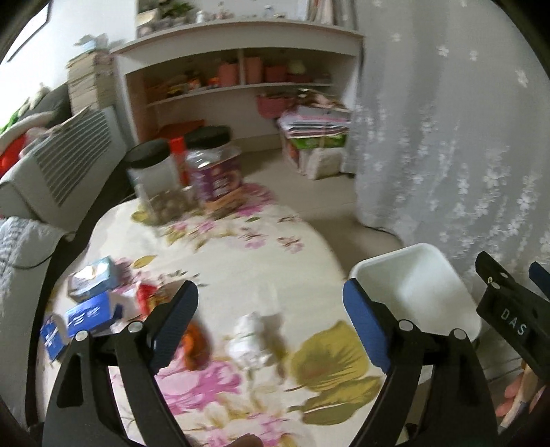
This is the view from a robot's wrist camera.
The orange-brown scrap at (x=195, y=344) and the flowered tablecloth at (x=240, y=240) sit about 8 inches from each other.
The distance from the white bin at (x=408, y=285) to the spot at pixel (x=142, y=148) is 25 inches.
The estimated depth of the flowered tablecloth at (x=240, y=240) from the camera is 15 inches.
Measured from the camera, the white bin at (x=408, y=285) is 16 inches away.
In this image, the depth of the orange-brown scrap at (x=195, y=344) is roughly 9 inches.
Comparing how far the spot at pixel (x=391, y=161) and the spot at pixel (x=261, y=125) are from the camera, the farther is the spot at pixel (x=261, y=125).
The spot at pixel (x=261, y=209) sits 17 inches from the camera.
